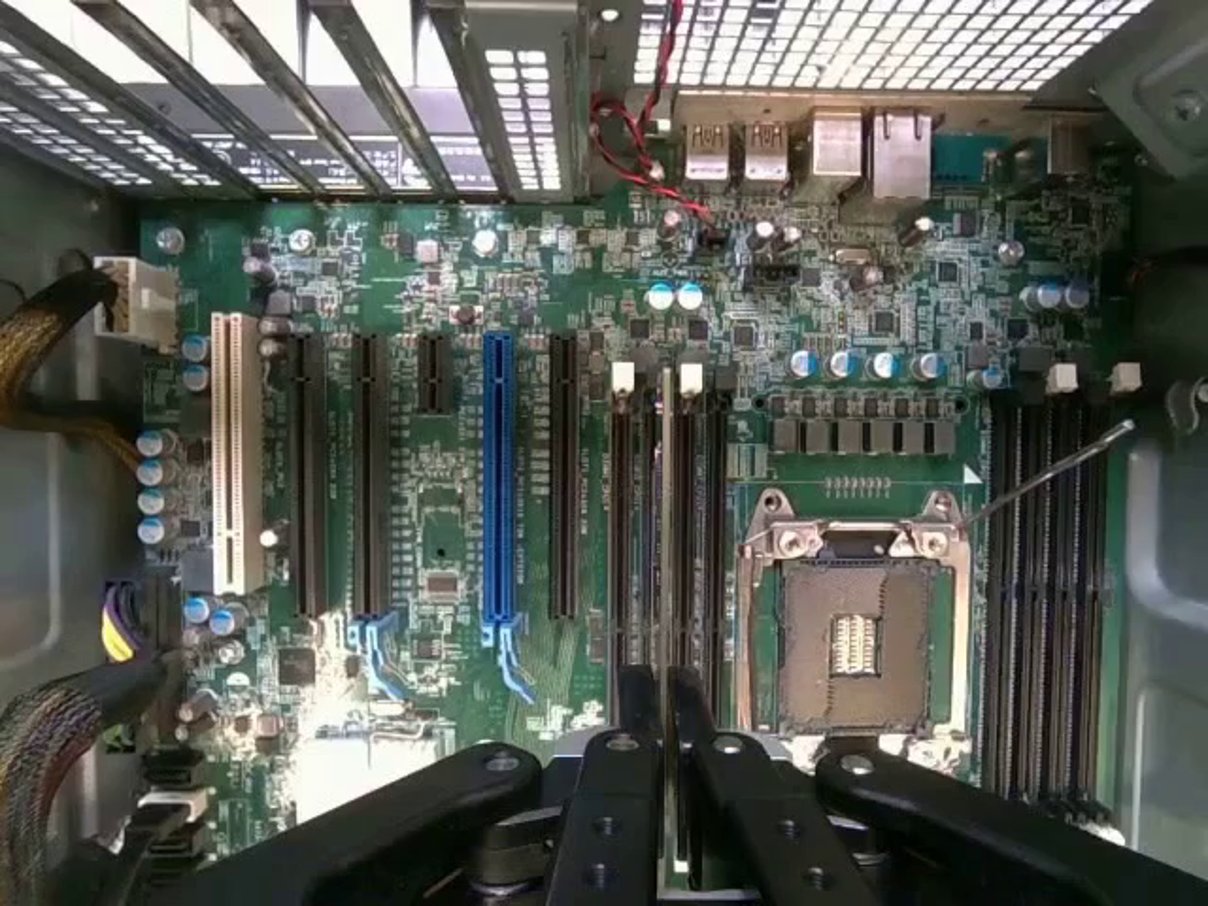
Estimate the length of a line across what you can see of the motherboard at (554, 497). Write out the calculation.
Physical size ≈ 31.5 cm
Endpoints: (141, 523), (1117, 463)
Apparent size = √((1117 - 141)² + (523 - 463)²) = 978 px
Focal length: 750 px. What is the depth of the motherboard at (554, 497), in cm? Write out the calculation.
Depth = focal length · physical size / apparent size = 750 · 31.5 / 978 = 24.2 cm
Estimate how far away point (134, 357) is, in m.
0.233
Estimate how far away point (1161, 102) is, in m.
0.178
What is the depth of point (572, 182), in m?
0.220
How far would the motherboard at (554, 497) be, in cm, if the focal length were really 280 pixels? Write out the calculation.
Depth = focal length · physical size / apparent size = 280 · 31.5 / 978 = 9.0 cm
